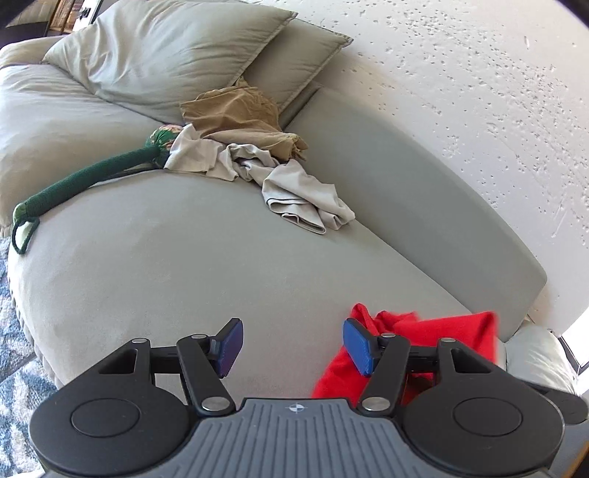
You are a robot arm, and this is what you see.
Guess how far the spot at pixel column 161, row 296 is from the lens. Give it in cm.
approximately 19.7 cm
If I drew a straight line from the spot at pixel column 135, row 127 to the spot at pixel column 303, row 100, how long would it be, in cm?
approximately 45.5 cm
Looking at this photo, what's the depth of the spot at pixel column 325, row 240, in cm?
approximately 45.4 cm
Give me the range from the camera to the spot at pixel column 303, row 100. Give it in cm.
approximately 66.6 cm
